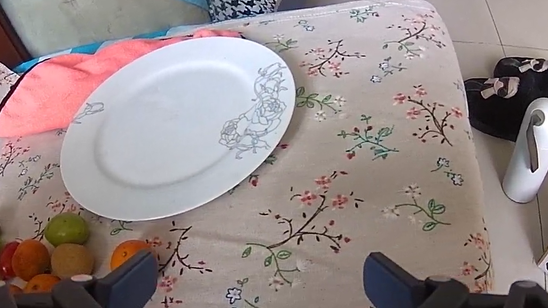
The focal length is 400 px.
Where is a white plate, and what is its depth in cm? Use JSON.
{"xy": [191, 117], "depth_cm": 32.6}
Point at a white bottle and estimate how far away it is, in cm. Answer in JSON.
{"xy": [545, 121], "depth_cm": 42.0}
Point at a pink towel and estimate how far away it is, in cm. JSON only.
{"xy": [52, 90], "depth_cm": 38.9}
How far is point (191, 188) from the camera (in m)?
0.27
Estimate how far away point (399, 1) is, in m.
0.38
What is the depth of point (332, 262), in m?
0.22
